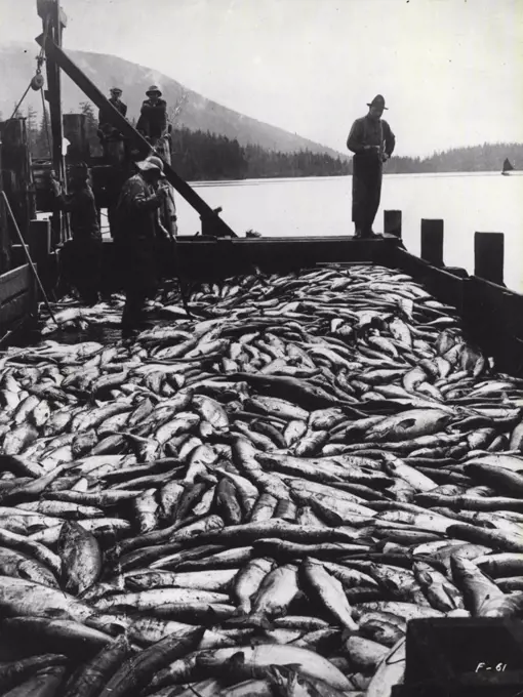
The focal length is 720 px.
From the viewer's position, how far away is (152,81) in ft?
45.8

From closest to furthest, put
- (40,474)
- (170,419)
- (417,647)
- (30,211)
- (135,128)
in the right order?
(417,647) < (40,474) < (170,419) < (30,211) < (135,128)

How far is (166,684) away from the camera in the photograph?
2555 mm

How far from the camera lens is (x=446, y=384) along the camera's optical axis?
6.50 m

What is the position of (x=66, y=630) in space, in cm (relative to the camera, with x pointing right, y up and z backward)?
(-76, -109, -278)

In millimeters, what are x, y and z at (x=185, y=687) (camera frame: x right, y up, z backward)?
(-268, -1187, -2521)

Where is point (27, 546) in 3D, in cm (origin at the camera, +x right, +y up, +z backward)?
(-117, -99, -359)

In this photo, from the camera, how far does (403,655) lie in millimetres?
2609

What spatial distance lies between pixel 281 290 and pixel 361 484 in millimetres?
6407

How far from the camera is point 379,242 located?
1275cm

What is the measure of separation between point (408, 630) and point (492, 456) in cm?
273

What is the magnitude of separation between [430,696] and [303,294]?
26.2 ft

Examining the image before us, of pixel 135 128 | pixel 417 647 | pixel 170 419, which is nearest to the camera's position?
pixel 417 647

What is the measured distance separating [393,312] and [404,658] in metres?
6.35

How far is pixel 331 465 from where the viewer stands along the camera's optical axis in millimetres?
4551

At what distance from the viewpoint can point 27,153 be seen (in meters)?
10.4

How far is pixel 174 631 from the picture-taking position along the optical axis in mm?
2832

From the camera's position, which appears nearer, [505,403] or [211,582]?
[211,582]

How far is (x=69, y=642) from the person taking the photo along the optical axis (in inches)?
109

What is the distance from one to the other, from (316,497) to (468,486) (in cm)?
101

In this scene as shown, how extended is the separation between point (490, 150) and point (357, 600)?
9.28 meters

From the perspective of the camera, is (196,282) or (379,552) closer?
(379,552)

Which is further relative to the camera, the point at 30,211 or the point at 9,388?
the point at 30,211
